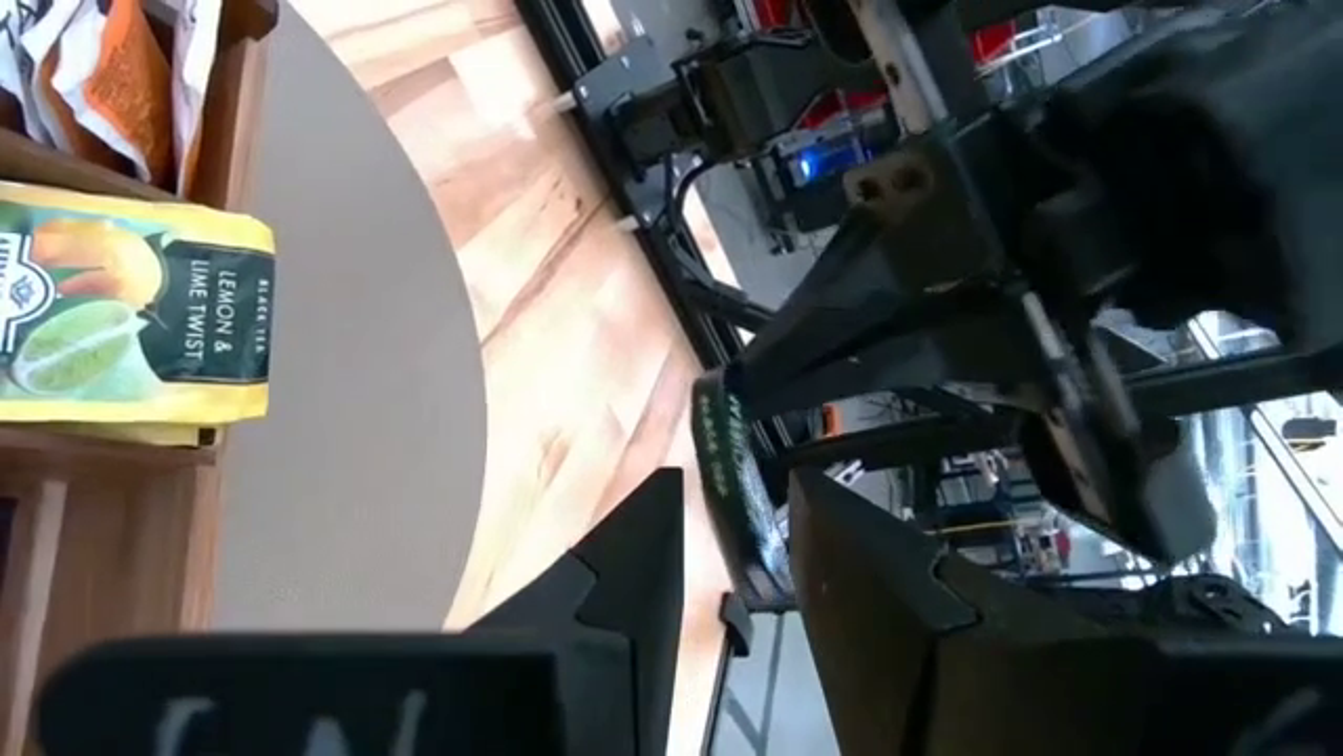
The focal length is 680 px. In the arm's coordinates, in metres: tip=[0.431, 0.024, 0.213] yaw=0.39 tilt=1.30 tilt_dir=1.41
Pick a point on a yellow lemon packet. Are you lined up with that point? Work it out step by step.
Yellow lemon packet: pixel (129, 316)
Spot straight below the gripper: (115, 642)
Offset right in the picture ≈ -0.044 m, ignoring height (the point only appears right of the landing spot because of the viewpoint)
Offset up in the picture ≈ 0.069 m
Picture right, in the arm's axes = (cos(yaw), sin(yaw)) = (cos(0.39), sin(0.39)) = (0.925, 0.380)
Picture up, in the arm's axes = (-sin(yaw), cos(yaw)) = (-0.380, 0.925)
Move = offset right × picture right + offset up × picture up = -0.044 × (0.925, 0.380) + 0.069 × (-0.380, 0.925) = (-0.067, 0.047) m
Target = tip + move = (0.431, 0.024) + (-0.067, 0.047) = (0.364, 0.071) m
Distance to move = √((-0.067)² + 0.047²) = 0.082 m
Lined up (within 0.02 m)? 0.082 ≥ 0.02, so no
